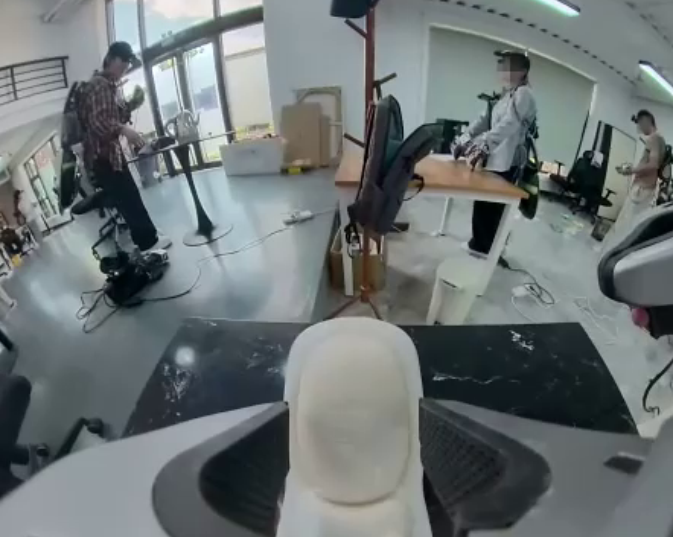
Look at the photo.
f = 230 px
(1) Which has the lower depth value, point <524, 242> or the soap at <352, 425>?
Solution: The soap at <352, 425>
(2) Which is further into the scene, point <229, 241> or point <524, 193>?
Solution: Point <229, 241>
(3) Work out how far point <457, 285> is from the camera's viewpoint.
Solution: 977 mm
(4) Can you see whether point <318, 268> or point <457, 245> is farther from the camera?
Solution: Point <457, 245>
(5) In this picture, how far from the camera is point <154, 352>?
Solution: 848 mm
